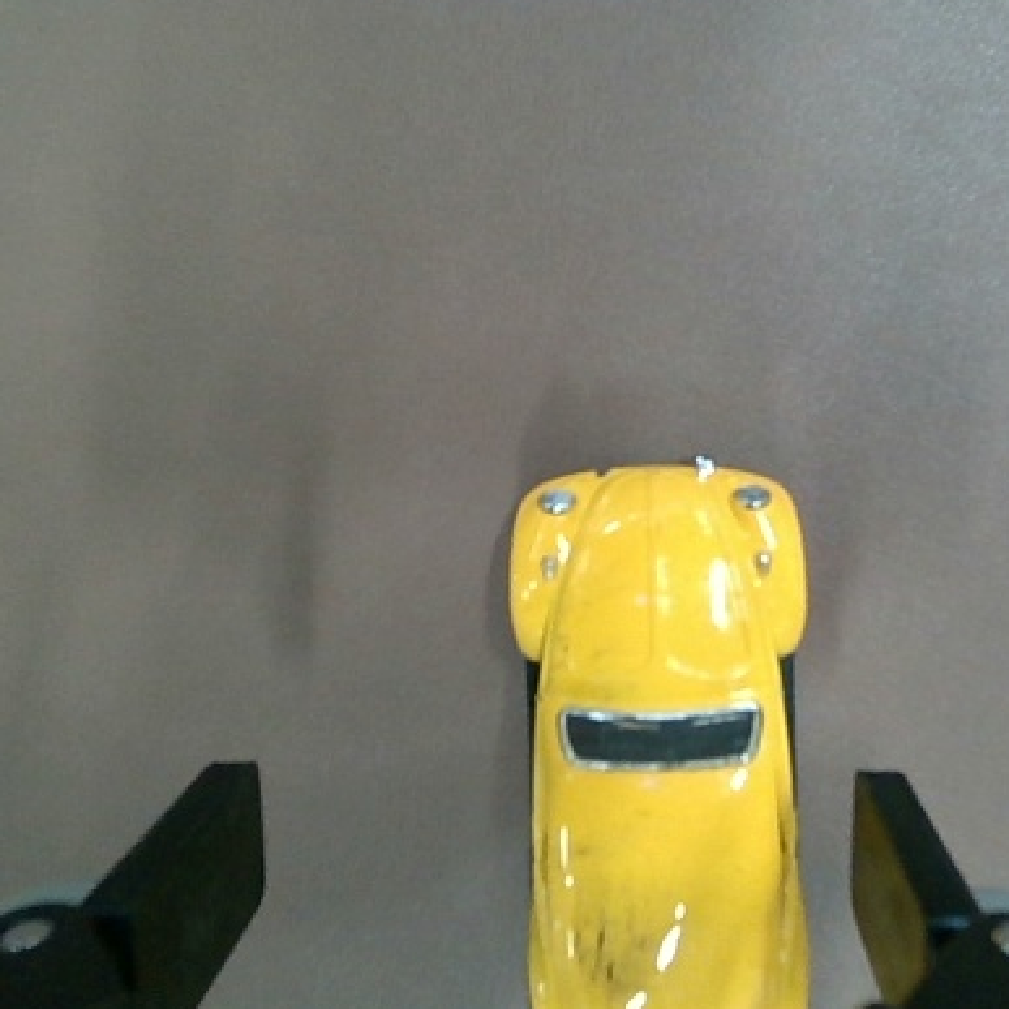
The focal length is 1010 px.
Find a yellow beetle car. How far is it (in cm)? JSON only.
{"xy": [658, 577], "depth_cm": 14.2}
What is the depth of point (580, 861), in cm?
13.8
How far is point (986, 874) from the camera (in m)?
0.172
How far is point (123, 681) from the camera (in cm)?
17.1
